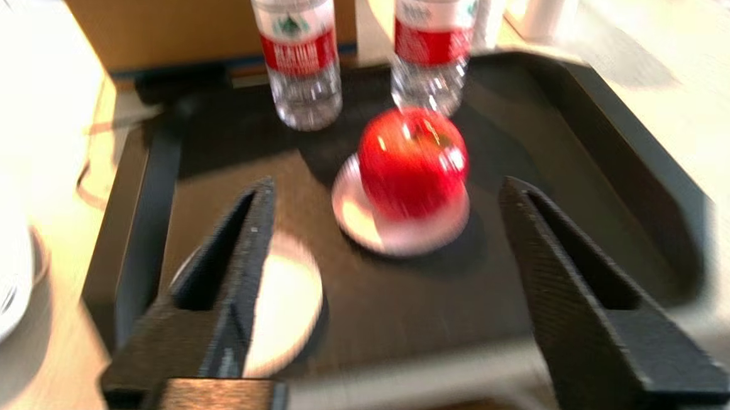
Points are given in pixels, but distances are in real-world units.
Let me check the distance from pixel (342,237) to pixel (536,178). About 0.187 metres
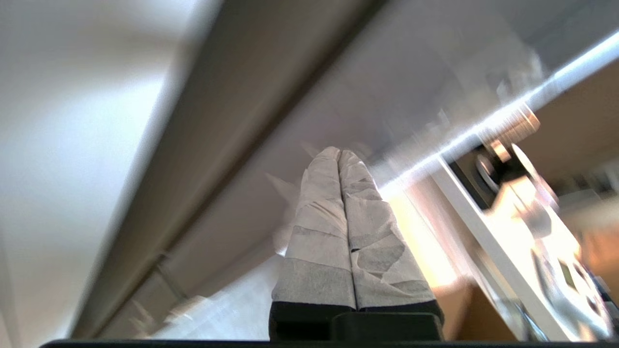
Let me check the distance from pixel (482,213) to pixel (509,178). About 0.149 metres
